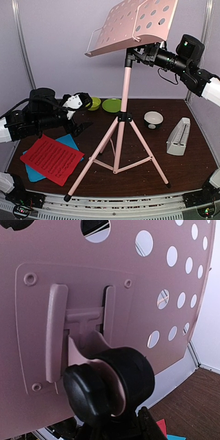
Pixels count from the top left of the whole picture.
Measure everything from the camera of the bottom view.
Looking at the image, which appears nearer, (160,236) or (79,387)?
(79,387)

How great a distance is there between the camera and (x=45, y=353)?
93 millimetres

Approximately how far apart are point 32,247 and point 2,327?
0.044 metres

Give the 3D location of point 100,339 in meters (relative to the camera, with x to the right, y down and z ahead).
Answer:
(-0.006, 0.006, 0.101)

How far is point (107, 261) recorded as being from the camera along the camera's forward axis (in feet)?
0.315

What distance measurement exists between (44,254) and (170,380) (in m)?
0.895

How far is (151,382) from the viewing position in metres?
0.071

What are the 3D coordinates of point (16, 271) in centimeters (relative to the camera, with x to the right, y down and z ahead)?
(-4.7, -2.8, 6.5)

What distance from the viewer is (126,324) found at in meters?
0.127

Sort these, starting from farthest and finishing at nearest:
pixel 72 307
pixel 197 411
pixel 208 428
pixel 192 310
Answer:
pixel 197 411, pixel 208 428, pixel 192 310, pixel 72 307

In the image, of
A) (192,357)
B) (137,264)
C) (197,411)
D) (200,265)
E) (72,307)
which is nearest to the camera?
(72,307)

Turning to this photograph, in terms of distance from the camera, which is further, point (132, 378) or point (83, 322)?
point (83, 322)

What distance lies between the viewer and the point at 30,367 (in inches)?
3.51

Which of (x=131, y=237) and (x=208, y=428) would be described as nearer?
(x=131, y=237)

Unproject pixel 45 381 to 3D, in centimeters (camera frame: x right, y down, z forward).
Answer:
(-4.5, 3.5, 9.9)

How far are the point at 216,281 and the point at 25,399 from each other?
61.5 cm

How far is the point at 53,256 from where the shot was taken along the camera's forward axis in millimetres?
74

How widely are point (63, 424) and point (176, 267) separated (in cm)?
36.2

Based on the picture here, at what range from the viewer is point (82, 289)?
3.65 inches

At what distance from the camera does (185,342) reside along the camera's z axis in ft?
0.738

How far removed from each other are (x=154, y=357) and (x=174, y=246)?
0.403ft

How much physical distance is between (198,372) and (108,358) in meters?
0.886

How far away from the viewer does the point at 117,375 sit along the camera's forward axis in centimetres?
6.4
